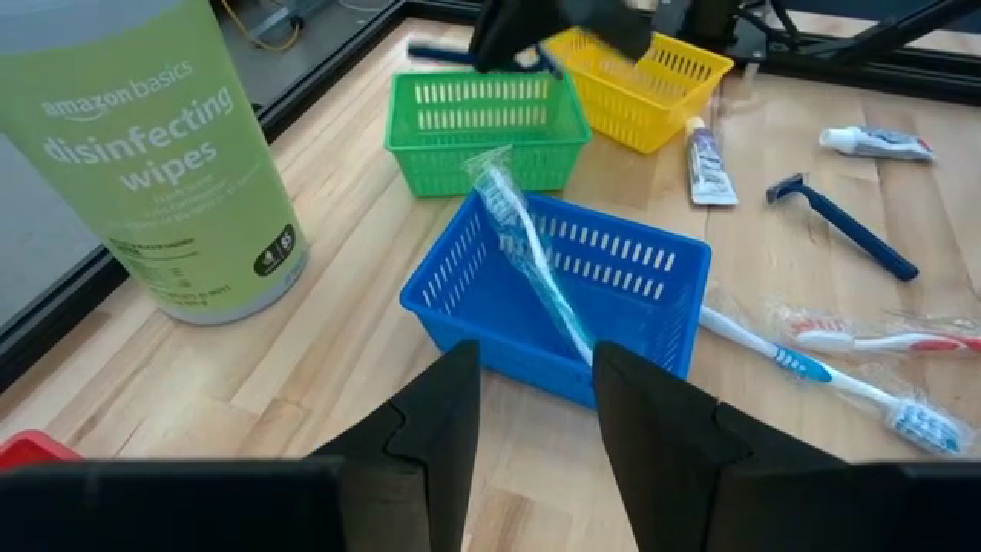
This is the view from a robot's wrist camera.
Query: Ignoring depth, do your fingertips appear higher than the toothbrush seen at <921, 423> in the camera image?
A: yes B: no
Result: A
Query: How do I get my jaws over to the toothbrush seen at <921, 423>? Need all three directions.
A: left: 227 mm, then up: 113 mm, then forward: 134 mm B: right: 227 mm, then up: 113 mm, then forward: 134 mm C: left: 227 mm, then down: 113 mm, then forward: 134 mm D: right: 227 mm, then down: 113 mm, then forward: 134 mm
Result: D
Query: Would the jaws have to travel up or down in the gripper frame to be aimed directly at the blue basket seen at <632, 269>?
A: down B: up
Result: A
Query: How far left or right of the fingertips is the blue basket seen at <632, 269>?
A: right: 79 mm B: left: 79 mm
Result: A
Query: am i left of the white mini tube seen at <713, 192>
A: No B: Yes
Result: B
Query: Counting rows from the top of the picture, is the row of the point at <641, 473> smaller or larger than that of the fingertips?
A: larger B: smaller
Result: A
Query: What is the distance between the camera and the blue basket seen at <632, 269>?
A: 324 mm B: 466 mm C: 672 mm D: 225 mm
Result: A
